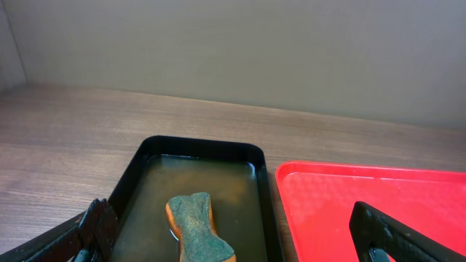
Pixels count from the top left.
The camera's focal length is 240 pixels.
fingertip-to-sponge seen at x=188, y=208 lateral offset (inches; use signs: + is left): +2
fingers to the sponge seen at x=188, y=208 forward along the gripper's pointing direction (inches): 5
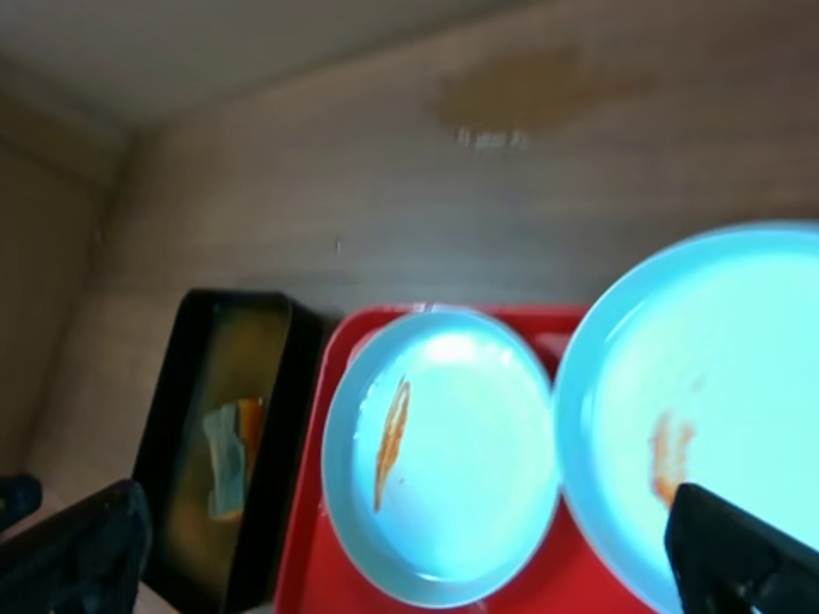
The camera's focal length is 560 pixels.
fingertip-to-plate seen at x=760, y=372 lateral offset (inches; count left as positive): -7
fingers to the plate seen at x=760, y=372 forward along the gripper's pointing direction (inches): 6
